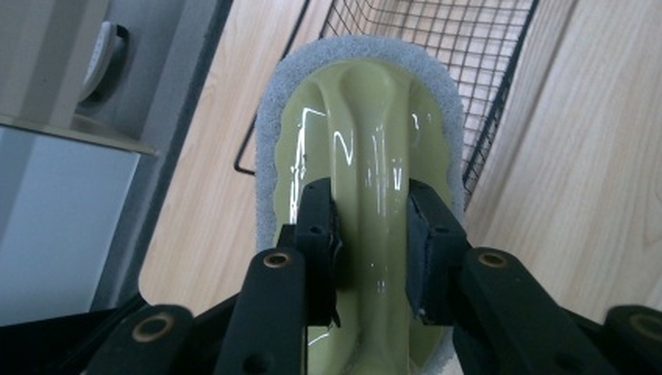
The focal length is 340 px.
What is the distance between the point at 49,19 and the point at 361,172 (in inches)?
52.79

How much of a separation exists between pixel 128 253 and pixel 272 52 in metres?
1.236

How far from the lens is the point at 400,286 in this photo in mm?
90

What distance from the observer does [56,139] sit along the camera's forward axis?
1062 mm

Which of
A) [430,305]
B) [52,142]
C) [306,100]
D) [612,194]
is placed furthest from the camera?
[52,142]

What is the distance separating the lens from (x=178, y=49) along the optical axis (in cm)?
138.2

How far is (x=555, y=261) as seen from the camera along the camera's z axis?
0.815 feet

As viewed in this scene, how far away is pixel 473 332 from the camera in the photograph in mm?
68

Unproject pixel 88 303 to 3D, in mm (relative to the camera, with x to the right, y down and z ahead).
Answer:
(-937, 447, 1295)

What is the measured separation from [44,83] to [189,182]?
97.2 cm

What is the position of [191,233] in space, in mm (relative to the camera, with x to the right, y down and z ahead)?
(-178, 58, 429)

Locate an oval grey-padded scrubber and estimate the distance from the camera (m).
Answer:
[367, 141], 0.092 m

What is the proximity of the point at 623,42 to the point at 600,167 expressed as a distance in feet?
0.300

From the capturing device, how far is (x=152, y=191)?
52.74 inches

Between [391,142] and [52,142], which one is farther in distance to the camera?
[52,142]

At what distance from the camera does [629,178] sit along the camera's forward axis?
23.3 centimetres

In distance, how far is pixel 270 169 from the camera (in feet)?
0.427

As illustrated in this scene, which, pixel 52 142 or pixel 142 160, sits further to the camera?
pixel 142 160
